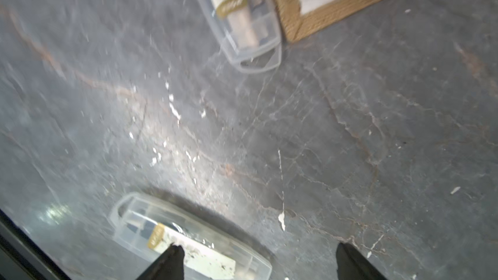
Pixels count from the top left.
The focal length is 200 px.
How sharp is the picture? Somewhat soft and slightly blurry
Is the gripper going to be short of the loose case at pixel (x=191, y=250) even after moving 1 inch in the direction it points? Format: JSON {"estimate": true}
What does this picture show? It shows a dark grey veined surface seen from above, with two transparent plastic cases and part of a tan-brown object on it.
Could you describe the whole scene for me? Two clear plastic cases with pale and yellowish contents lie on a dark grey, marbled surface, one at the lower left and one at the top. A tan-brown object with something white on it is cut off by the top edge beside the upper case. Dark gripper tips poke in at the bottom.
